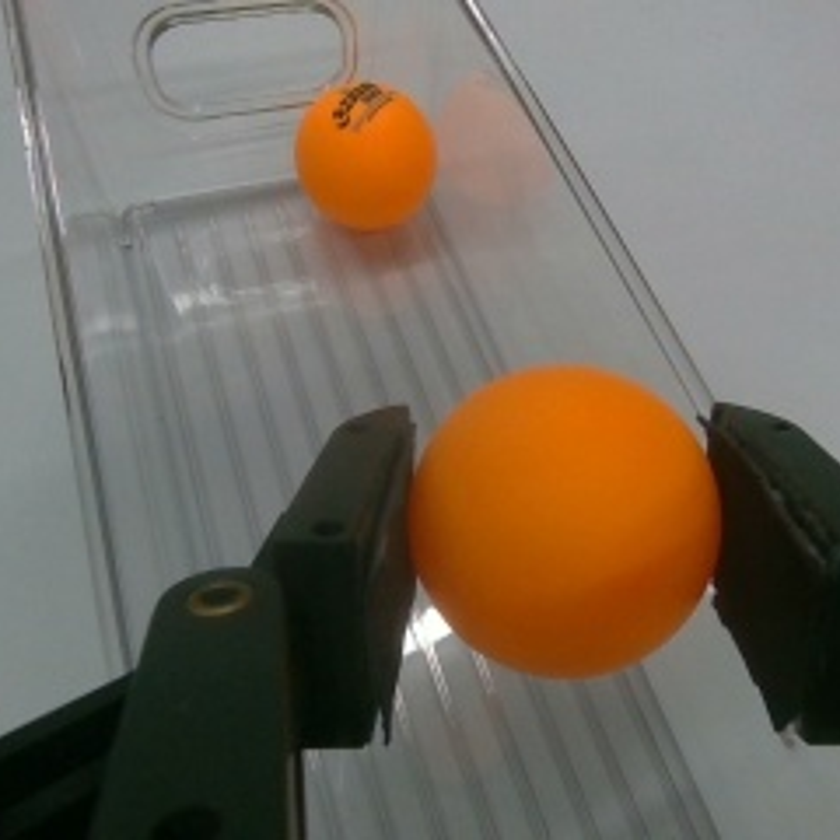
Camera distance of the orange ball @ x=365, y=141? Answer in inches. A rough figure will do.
8 inches or so.
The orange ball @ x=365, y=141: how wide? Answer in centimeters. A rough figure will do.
Maybe 4 centimeters.
